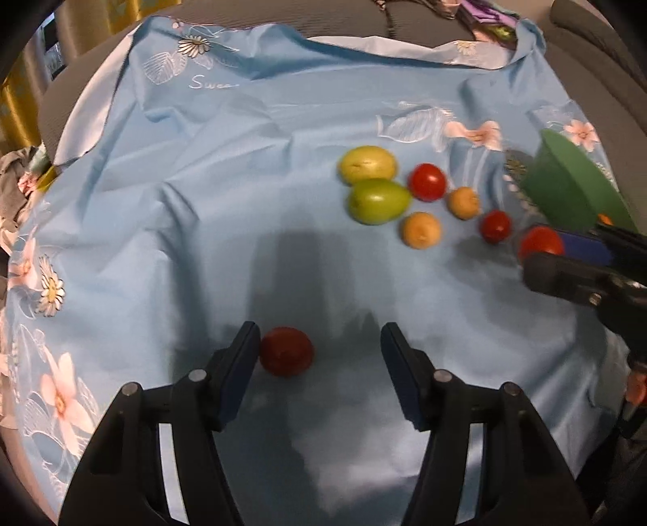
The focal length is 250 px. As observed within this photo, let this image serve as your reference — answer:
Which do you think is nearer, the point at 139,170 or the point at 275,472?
the point at 275,472

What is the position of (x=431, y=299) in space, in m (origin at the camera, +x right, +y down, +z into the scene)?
(0.069, 0.022, 0.149)

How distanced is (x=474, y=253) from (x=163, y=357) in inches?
8.44

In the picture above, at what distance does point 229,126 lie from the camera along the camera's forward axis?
193mm

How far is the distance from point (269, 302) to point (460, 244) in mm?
146

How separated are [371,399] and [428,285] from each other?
0.081 metres

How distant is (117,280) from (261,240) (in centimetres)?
10.8

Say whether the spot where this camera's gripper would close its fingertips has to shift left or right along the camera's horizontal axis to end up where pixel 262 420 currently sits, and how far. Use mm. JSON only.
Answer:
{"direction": "left", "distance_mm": 33}

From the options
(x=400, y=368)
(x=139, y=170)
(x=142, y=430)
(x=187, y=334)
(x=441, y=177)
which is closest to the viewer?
(x=142, y=430)

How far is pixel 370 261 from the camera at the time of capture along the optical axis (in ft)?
0.528

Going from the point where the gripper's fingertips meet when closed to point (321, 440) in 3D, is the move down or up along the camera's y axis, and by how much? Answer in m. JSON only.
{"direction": "down", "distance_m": 0.057}

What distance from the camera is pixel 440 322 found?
0.463ft

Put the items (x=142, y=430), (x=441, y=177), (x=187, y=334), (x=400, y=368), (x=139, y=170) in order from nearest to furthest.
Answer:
(x=142, y=430) < (x=400, y=368) < (x=187, y=334) < (x=441, y=177) < (x=139, y=170)

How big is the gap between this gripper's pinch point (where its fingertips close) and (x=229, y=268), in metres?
0.074

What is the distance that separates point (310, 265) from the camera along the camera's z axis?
15.8cm

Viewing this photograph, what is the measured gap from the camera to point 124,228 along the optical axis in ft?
0.449

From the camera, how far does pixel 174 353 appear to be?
3.88 inches

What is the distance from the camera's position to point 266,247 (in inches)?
6.44

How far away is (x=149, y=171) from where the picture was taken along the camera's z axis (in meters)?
0.197

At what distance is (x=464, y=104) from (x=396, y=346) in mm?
407

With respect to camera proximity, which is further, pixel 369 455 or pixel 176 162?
pixel 176 162

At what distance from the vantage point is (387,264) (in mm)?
160

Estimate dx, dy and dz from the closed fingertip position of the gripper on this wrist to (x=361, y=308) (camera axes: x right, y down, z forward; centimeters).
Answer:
(2.2, -0.9, 1.5)

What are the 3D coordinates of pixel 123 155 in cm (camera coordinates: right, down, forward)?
(-25.5, -13.8, 21.4)

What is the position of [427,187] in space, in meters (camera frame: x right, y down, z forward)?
(0.081, -0.060, 0.175)

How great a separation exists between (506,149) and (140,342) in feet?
1.476

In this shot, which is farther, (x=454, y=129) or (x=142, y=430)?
(x=454, y=129)
